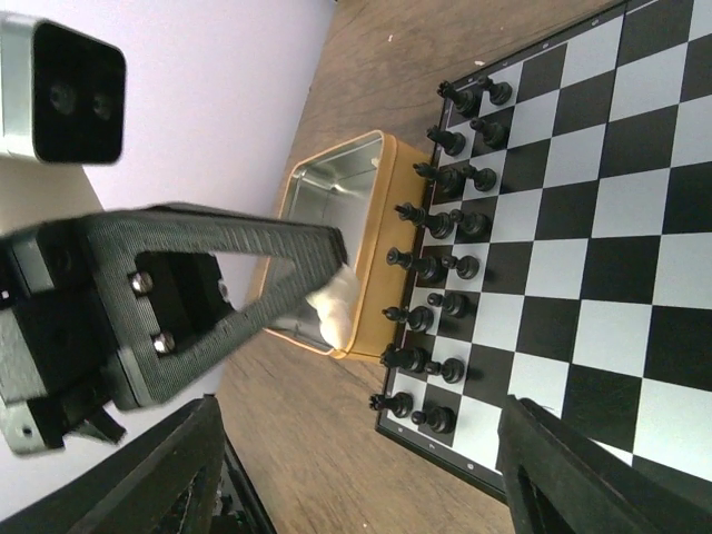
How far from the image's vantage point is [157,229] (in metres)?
0.14

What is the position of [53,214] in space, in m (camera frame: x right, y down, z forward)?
(-0.112, -0.020, 0.160)

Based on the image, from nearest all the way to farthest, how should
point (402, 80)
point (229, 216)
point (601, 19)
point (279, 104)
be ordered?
point (229, 216)
point (601, 19)
point (402, 80)
point (279, 104)

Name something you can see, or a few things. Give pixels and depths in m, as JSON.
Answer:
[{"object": "tan tray", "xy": [335, 167], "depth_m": 0.461}]

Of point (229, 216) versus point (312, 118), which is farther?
point (312, 118)

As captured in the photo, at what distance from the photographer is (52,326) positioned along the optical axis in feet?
0.42

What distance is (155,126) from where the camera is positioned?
0.64m

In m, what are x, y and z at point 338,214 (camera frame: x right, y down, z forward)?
(-0.017, -0.059, 0.483)

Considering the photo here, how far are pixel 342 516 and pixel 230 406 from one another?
313 mm

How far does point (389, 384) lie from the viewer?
31.9 cm

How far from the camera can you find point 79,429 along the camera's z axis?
0.14 meters

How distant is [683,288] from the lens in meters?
0.18

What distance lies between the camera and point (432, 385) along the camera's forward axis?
0.931 feet

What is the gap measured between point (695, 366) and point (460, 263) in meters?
0.13

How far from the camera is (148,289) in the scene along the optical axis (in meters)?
0.14

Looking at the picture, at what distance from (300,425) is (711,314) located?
0.36 metres
